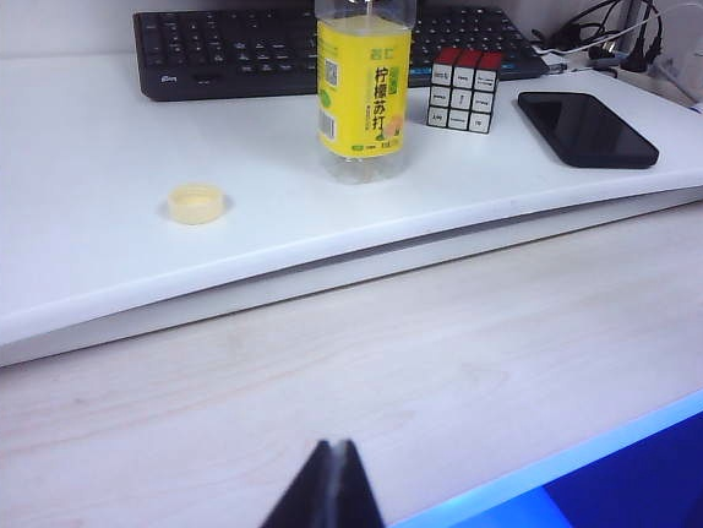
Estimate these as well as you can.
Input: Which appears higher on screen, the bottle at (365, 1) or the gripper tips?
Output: In the picture, the bottle at (365, 1) appears higher than the gripper tips.
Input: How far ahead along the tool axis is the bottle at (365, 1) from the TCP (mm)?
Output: 310 millimeters or so.
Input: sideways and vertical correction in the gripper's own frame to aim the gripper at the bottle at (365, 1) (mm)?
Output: Shift 11 millimeters to the left and 38 millimeters up.
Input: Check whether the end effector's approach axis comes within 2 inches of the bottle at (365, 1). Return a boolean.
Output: true
